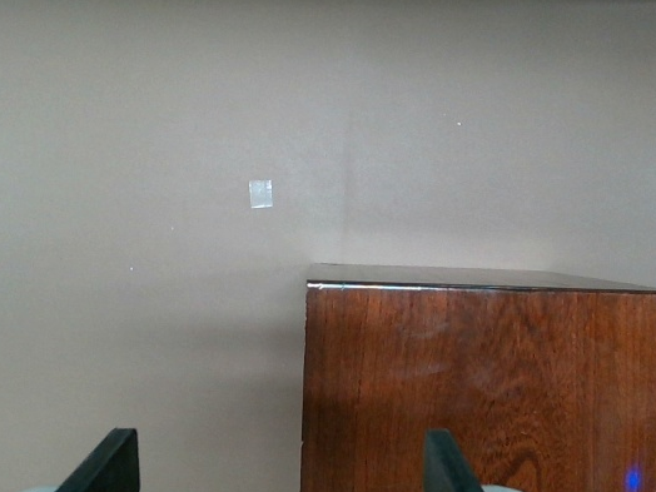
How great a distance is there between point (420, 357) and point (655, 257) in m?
0.375

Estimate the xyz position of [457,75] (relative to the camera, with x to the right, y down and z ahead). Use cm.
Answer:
(14.1, -18.5, 53.7)

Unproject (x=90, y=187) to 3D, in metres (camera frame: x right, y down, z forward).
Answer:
(-0.263, -0.065, 0.530)

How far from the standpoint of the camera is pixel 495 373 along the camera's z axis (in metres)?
0.332

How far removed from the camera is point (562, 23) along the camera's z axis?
539mm

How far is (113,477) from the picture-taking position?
0.129 m

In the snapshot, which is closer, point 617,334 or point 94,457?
point 94,457

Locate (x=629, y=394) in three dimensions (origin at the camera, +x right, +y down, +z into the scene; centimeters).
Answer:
(20.7, 10.3, 33.5)

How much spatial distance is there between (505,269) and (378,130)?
0.680ft

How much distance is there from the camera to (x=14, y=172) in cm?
52.7

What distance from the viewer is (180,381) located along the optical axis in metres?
0.537

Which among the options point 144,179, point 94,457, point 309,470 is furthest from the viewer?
point 144,179

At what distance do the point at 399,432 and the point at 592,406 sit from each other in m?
0.134

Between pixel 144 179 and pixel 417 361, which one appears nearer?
pixel 417 361

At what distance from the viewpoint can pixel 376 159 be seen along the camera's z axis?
21.17 inches

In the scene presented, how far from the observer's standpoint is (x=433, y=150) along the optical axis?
1.768 feet

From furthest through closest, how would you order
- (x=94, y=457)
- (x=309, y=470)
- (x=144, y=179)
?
(x=144, y=179) > (x=309, y=470) > (x=94, y=457)

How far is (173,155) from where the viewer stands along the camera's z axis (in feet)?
1.743

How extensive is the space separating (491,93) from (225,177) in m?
0.304

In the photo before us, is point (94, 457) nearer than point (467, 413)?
Yes

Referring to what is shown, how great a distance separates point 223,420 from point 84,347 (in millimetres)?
177

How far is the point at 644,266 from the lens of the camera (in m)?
0.546

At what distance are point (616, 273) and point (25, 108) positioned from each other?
0.680 metres
